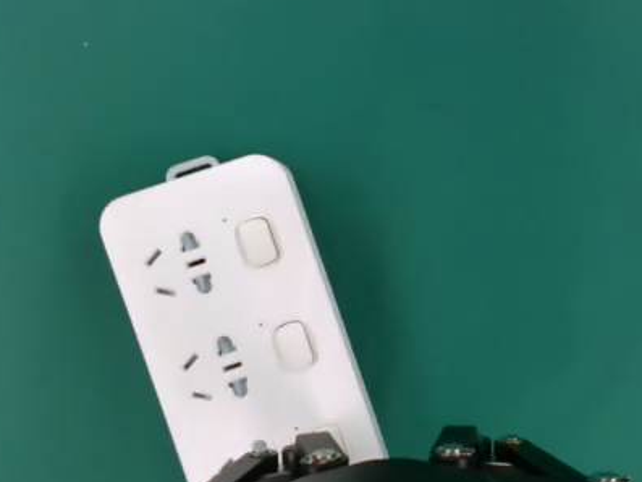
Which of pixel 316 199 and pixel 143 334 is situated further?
pixel 316 199

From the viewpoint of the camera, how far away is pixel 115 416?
0.319 meters

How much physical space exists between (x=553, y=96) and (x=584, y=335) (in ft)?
0.340

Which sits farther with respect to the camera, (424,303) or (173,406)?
(424,303)

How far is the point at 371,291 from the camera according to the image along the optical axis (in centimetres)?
31.1

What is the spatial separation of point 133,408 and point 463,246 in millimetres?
156

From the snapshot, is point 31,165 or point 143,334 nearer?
point 143,334

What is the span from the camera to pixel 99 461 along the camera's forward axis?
31.9cm

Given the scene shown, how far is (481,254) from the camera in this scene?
0.308 m

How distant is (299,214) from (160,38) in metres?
0.100

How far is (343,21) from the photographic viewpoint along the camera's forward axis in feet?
1.023

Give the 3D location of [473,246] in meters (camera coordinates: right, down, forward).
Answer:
(0.065, 0.002, 0.308)

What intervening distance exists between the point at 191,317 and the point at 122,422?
2.64 inches

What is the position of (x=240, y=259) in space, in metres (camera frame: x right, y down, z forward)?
(-0.031, 0.007, 0.284)

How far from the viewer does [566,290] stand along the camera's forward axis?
30.5 cm

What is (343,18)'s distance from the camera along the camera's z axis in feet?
1.022

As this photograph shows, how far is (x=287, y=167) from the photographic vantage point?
31.4 cm

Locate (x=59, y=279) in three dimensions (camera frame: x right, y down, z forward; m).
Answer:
(-0.109, 0.016, 0.321)

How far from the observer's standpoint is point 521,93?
30.6 centimetres

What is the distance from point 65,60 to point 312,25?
0.343ft
